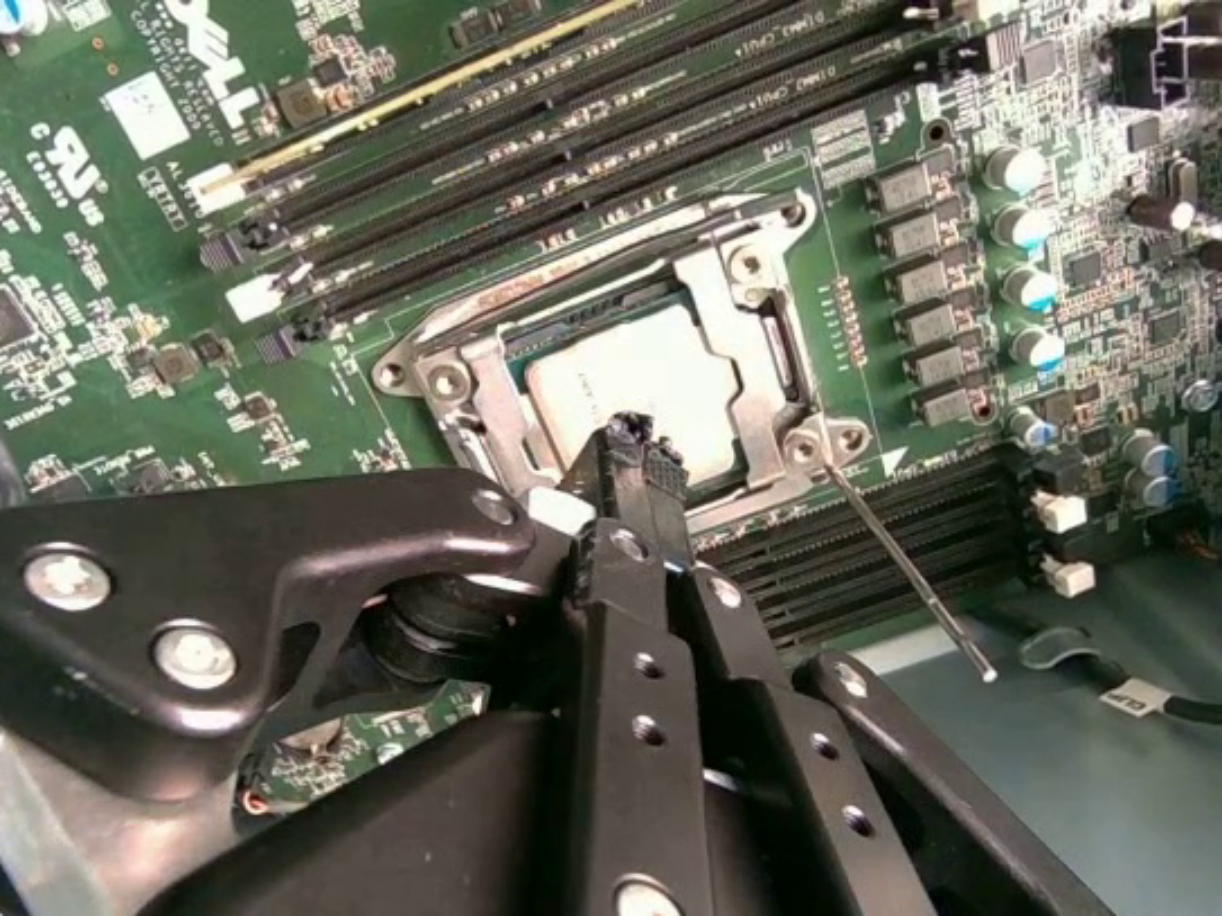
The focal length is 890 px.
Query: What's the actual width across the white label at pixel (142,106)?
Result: 12 mm
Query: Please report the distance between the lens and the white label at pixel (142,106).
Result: 174 mm
